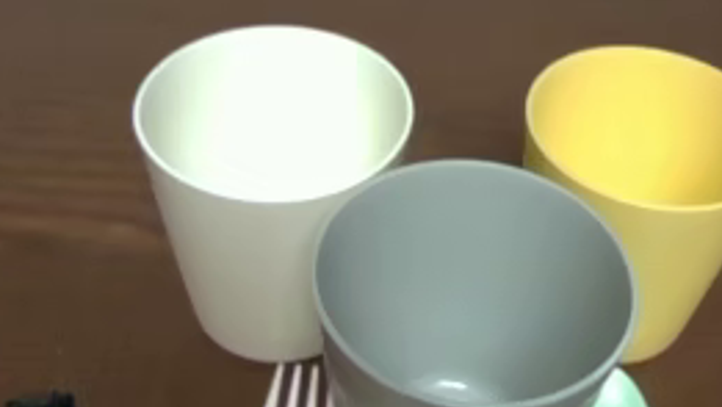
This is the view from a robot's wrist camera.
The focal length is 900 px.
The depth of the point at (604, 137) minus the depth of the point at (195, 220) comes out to 5.1 cm.
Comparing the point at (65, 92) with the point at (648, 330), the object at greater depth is the point at (65, 92).
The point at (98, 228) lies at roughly 33.7 cm from the camera.
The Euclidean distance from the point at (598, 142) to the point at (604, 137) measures 0.3 cm.
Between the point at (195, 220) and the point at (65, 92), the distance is 17.8 cm.
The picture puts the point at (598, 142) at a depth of 29.5 cm.
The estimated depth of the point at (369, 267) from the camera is 24.3 cm.
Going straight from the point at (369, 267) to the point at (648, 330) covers 10.0 cm.
